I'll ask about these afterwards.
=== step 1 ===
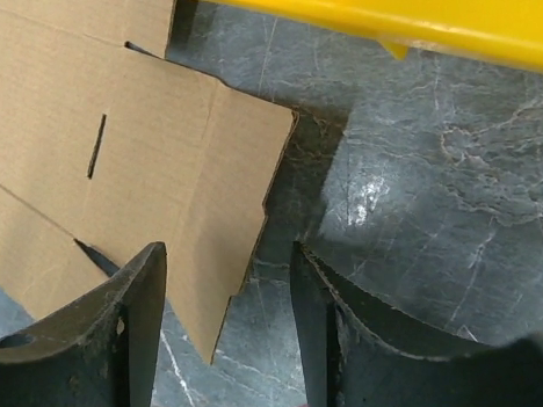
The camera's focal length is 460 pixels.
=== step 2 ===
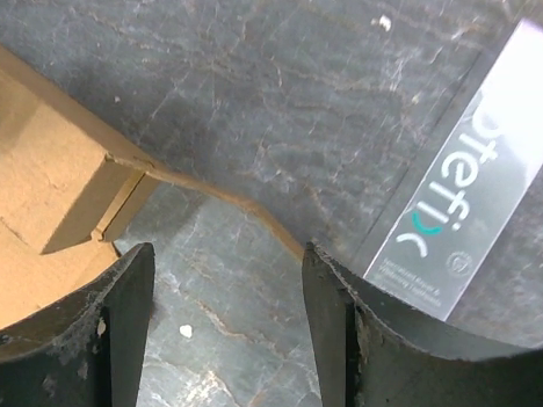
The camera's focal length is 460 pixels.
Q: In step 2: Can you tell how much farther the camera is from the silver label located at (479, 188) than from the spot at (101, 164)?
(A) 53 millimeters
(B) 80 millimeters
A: (A) 53 millimeters
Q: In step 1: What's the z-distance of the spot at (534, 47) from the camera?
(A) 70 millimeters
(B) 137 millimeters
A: (A) 70 millimeters
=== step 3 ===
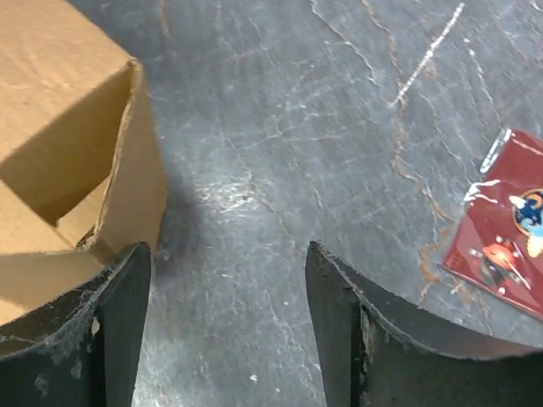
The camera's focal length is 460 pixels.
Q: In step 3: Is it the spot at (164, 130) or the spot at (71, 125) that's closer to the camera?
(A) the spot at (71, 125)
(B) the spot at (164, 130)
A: (A) the spot at (71, 125)
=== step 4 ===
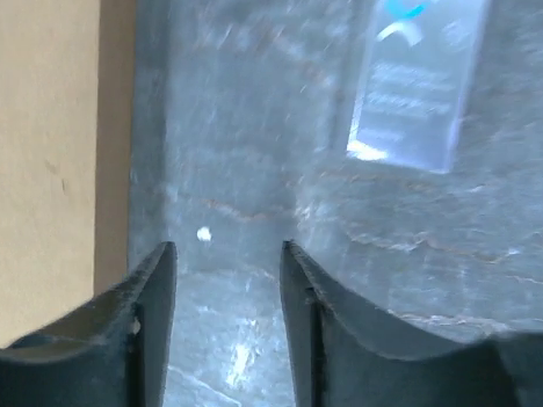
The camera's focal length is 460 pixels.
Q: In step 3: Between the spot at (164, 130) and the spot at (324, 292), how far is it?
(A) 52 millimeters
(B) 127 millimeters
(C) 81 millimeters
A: (B) 127 millimeters
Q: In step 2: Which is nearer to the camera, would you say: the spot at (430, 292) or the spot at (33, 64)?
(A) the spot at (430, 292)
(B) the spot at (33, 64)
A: (A) the spot at (430, 292)
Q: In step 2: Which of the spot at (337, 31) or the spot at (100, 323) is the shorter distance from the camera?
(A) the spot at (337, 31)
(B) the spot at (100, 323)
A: (B) the spot at (100, 323)
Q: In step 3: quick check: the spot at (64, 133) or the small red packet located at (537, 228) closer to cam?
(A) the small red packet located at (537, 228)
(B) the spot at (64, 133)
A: (B) the spot at (64, 133)
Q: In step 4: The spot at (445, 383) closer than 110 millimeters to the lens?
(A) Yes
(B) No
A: (A) Yes
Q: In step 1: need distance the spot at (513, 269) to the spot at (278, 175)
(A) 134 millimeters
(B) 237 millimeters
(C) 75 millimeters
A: (C) 75 millimeters
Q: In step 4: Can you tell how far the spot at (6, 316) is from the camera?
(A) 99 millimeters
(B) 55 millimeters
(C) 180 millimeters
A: (C) 180 millimeters
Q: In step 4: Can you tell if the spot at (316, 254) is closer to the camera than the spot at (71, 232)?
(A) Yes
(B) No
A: (B) No
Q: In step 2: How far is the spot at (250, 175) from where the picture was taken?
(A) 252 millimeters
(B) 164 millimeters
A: (A) 252 millimeters
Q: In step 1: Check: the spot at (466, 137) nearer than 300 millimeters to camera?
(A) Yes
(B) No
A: (A) Yes
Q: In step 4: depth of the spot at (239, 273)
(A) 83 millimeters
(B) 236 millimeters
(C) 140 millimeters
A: (B) 236 millimeters
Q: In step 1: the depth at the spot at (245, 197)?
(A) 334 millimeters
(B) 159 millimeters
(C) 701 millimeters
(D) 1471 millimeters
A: (B) 159 millimeters
